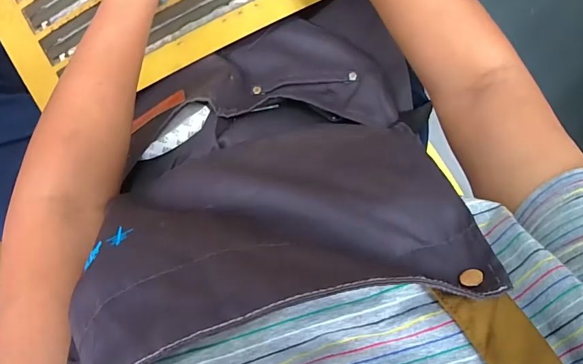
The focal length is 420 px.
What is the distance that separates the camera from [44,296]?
0.214 metres

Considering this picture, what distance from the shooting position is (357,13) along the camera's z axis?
43.2 centimetres

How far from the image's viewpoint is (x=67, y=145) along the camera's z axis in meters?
0.263

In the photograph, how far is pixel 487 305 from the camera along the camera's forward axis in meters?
0.182

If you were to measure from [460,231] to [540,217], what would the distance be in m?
0.068

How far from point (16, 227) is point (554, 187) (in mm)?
350

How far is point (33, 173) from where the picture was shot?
252mm

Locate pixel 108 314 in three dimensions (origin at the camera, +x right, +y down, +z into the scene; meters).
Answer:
(-0.081, 0.062, 0.173)

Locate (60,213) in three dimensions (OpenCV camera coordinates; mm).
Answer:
(-152, 23, 249)

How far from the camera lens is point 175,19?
39.6 cm

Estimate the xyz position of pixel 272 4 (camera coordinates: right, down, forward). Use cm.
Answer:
(-1.5, -18.3, 40.9)

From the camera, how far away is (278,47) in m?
0.424

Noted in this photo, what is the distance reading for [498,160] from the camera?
268 millimetres

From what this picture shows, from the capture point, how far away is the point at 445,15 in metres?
0.290
